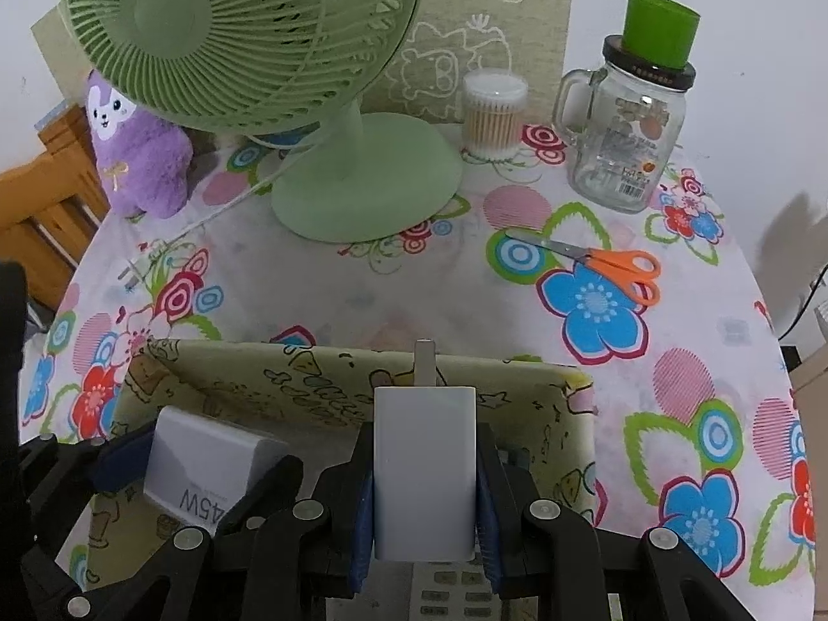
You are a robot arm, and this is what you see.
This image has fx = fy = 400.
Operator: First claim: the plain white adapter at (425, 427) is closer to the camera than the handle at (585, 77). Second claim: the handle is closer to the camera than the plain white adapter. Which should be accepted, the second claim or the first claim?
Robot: The first claim
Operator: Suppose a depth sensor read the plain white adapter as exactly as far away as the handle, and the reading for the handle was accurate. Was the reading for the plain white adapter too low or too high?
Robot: Too high
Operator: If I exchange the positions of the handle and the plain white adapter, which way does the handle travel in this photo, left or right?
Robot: Left
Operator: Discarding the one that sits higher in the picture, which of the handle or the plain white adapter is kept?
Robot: The plain white adapter
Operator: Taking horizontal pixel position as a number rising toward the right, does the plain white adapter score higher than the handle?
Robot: No
